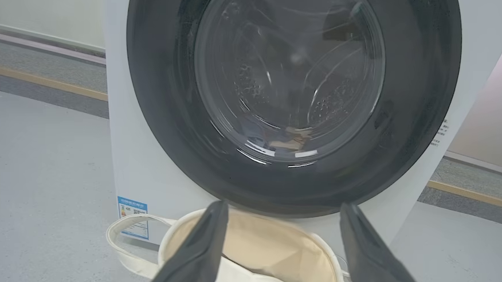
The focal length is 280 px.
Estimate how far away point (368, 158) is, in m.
0.467
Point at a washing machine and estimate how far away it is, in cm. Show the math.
Location: (295, 84)
Endpoints: (110, 116), (465, 116)
Apparent size = 465 − 110 = 355 px
Real size ≈ 61.2 cm
Depth = focal length × real size / apparent size = 280 × 61.2 / 355 = 48.3 cm
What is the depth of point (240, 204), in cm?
53.1
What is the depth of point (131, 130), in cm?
51.9
